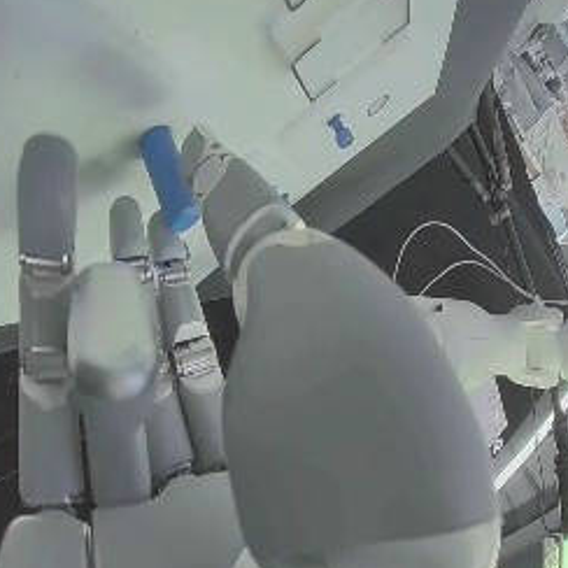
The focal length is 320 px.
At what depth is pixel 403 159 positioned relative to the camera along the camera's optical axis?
1.760 ft

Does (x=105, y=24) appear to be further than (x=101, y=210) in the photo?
No

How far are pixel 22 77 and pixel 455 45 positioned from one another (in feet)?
1.068

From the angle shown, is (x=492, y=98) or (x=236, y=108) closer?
(x=236, y=108)

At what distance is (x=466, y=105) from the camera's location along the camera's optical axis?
0.466 meters

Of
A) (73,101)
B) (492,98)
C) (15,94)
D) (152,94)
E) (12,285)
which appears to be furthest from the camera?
(492,98)

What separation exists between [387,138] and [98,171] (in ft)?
1.125

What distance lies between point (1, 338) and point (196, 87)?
0.848 feet

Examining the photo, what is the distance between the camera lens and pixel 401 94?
0.896 feet

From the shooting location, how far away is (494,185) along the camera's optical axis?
672 millimetres

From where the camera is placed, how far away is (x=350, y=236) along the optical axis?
82.6 cm

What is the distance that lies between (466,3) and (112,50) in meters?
0.253

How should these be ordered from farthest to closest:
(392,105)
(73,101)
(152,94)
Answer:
(392,105)
(152,94)
(73,101)

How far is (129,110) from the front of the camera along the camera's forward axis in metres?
0.123

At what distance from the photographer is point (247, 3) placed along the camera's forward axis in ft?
0.366

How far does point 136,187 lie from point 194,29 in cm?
9.2

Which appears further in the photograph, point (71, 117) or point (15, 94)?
point (71, 117)

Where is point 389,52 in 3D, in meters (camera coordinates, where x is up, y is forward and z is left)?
(0.132, 0.197, -0.078)

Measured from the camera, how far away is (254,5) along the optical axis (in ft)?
0.377

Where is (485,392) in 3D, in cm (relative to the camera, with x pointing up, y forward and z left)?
(-34.3, 109.9, -81.4)

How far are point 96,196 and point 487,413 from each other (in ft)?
4.657

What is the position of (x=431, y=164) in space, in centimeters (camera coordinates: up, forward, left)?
(24.3, 73.9, -38.2)

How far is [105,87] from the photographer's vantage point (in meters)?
0.105
